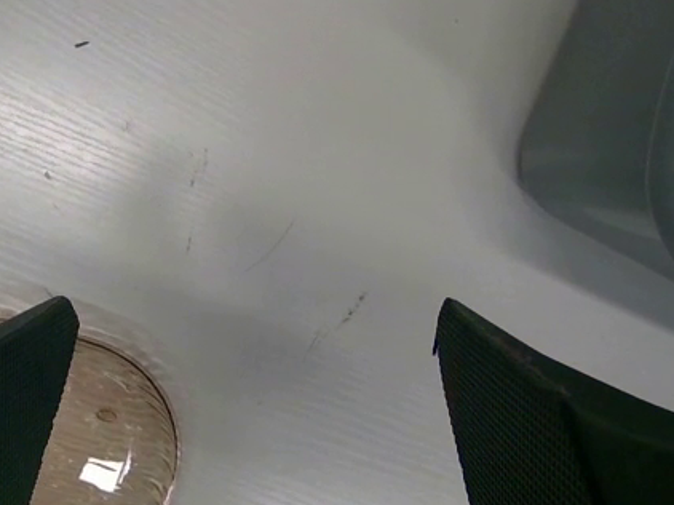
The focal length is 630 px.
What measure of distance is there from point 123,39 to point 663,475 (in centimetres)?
28.3

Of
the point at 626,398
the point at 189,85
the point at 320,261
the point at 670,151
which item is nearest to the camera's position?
the point at 626,398

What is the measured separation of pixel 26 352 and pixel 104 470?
0.206 meters

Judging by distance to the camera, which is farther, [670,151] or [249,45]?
[249,45]

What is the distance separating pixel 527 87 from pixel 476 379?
0.263 metres

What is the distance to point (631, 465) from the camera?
2.77 inches

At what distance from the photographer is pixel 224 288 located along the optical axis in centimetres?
30.9

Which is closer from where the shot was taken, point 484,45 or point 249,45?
point 249,45

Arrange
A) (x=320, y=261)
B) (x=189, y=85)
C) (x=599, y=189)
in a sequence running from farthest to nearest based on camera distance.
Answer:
(x=320, y=261) → (x=189, y=85) → (x=599, y=189)

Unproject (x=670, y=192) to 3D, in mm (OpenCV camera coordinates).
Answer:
(103, -19, 205)

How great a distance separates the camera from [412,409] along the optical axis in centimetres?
34.4

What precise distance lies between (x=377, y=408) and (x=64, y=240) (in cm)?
18.1

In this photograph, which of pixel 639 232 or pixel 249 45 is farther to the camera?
pixel 249 45

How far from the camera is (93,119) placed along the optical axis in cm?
28.3

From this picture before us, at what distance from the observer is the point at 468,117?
13.29 inches

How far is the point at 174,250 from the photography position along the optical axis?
0.300m

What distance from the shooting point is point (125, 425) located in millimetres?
297

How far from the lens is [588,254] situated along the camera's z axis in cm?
36.6

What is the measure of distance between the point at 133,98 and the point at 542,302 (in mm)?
243

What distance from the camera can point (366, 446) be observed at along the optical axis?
33.9 cm

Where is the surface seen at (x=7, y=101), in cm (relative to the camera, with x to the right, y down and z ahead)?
(-15.1, -6.9, 27.1)

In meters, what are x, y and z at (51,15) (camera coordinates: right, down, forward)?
(-0.131, -0.109, 0.273)

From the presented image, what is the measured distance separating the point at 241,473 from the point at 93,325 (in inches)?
4.24
